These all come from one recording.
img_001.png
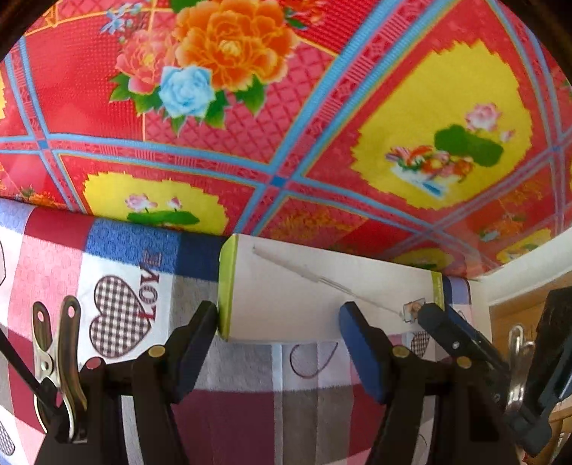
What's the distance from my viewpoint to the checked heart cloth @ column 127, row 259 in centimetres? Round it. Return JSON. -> {"value_cm": 14}
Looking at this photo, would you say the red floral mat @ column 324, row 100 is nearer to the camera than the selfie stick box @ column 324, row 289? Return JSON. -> {"value": true}
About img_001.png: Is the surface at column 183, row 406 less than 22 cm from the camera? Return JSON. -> {"value": true}
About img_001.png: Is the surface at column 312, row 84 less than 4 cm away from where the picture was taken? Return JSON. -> {"value": false}
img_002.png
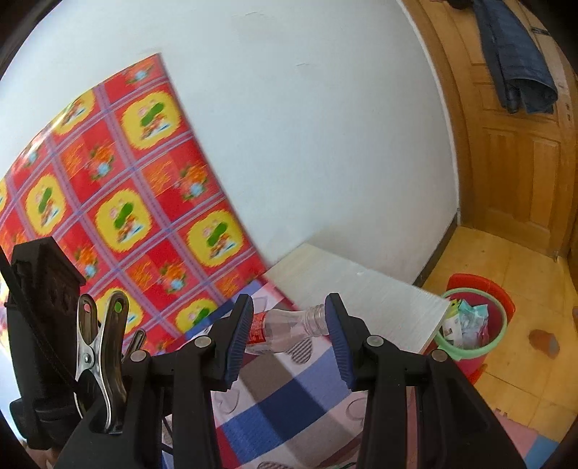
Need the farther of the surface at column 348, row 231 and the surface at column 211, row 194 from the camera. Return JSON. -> {"value": "surface at column 348, row 231"}
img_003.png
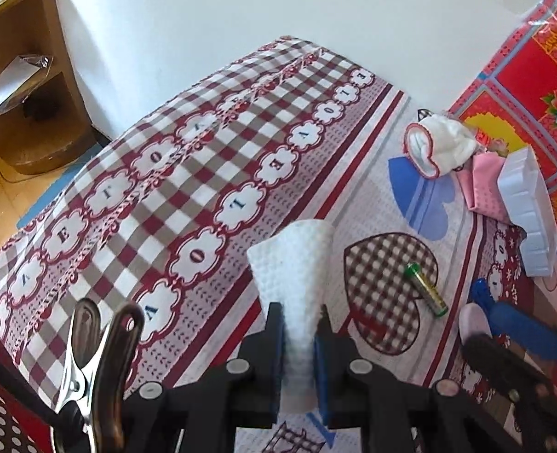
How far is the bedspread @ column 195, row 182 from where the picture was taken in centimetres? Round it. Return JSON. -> {"value_cm": 15}
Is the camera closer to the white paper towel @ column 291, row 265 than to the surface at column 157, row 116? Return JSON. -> {"value": true}
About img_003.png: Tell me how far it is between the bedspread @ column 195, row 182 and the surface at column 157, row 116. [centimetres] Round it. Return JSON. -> {"value_cm": 6}
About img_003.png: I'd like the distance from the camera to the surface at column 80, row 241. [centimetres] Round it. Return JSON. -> {"value_cm": 12}
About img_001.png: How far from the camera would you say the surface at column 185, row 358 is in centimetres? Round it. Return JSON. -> {"value_cm": 7}
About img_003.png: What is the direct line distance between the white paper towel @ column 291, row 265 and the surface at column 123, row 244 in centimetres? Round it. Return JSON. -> {"value_cm": 9}
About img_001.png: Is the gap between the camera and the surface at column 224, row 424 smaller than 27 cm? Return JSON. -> {"value": true}
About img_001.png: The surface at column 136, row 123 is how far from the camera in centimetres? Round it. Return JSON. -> {"value_cm": 9}
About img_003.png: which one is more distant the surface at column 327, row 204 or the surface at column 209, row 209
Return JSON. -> {"value": "surface at column 327, row 204"}
